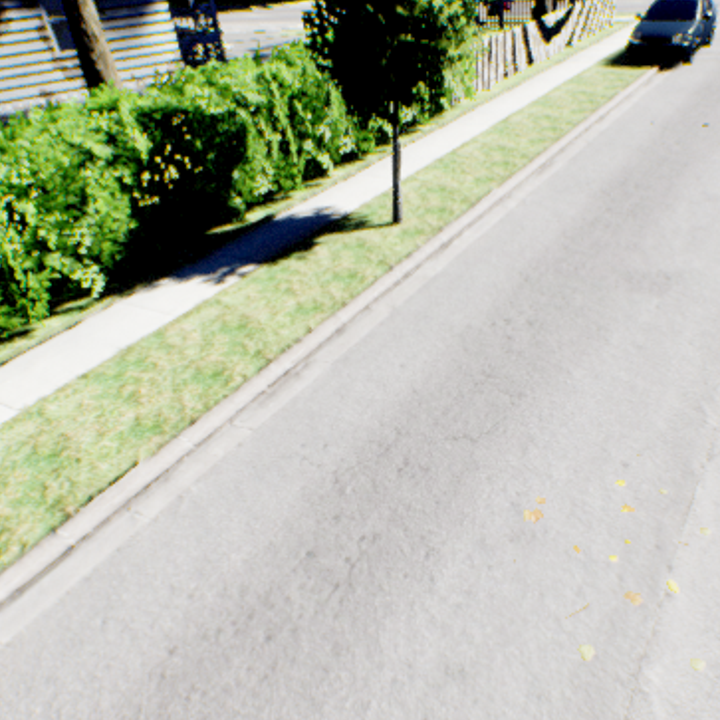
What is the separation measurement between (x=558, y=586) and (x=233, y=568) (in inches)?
98.0

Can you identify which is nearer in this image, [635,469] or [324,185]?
[635,469]

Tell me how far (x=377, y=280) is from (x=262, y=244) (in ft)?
8.24

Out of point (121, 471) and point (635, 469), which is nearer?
point (635, 469)

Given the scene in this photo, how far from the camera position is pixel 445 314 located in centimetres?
800

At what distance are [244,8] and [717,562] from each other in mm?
58395

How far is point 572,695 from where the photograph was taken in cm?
365

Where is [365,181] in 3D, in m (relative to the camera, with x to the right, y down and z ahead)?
(0.17, -3.38, 12.65)

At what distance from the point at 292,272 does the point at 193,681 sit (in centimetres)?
620

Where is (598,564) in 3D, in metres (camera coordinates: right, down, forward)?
(1.77, 1.52, 4.44)

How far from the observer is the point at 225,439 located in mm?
6401

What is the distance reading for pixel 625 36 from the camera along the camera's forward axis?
80.0ft

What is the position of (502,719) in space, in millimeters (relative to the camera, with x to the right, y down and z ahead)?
(867, 2176, 3593)

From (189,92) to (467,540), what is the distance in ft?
27.5

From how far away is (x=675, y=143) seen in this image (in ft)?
42.3

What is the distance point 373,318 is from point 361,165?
252 inches

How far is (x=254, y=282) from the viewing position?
30.2 feet

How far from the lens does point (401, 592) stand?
14.8 feet

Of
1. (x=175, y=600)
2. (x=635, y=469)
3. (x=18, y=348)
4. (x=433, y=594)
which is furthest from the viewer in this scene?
(x=18, y=348)

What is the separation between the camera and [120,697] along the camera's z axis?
4.14 meters

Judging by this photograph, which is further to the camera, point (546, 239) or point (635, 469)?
point (546, 239)

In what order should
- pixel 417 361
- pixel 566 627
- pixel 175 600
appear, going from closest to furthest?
pixel 566 627
pixel 175 600
pixel 417 361

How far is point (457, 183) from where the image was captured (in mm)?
11927
